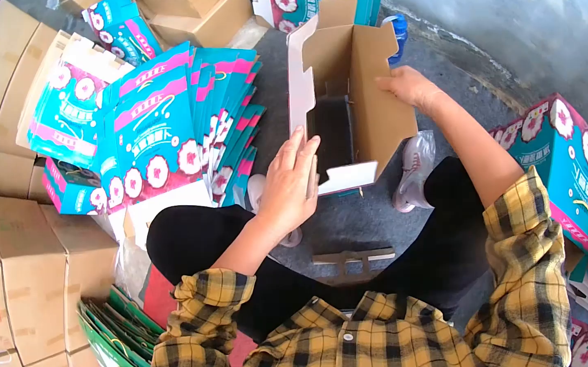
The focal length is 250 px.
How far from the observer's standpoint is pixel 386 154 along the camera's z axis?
37.3 cm

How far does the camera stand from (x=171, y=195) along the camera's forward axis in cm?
64.8

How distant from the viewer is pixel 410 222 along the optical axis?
717mm

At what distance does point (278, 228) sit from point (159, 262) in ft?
0.696

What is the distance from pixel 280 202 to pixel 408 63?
2.550 feet

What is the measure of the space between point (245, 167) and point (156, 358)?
617 mm

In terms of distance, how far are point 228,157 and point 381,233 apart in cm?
52.0

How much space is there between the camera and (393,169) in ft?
2.397

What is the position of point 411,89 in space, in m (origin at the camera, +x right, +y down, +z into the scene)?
(0.154, -0.128, 0.291)

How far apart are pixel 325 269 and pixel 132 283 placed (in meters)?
0.858

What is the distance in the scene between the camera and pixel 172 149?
644 millimetres

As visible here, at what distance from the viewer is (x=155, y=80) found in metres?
0.678

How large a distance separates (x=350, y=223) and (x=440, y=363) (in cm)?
56.1

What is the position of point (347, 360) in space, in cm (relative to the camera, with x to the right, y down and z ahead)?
(5.7, 19.6, 22.4)

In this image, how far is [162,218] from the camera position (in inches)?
14.91

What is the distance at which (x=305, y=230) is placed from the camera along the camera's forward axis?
74.6cm

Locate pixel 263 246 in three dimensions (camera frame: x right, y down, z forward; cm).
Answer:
(-4.1, 8.3, 32.5)

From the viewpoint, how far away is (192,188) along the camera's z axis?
0.631 meters
